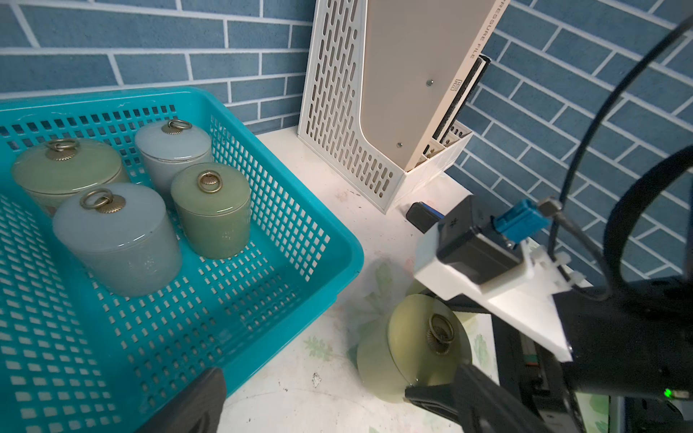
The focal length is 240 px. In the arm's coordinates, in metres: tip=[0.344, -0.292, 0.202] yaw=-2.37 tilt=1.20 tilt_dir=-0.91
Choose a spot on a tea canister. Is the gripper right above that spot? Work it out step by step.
Tea canister: at (114, 227)
Spot straight below the gripper: (286, 422)
Gap right in the picture ≈ -0.174 m
Gap up in the picture ≈ 0.116 m
Picture right, in the arm's axes = (cos(yaw), sin(yaw)) = (cos(-2.37), sin(-2.37)) = (-0.717, -0.697)
Picture up, in the arm's axes = (-sin(yaw), cos(yaw)) = (0.697, -0.717)
Move = gap right × picture right + gap up × picture up = -0.174 × (-0.717, -0.697) + 0.116 × (0.697, -0.717) = (0.206, 0.038) m
New position = tip + move = (0.344, -0.292) + (0.206, 0.038) = (0.550, -0.254) m
Length of the move = √(0.206² + 0.038²) = 0.209 m
Lined up (within 0.02 m)? 0.209 ≥ 0.02, so no
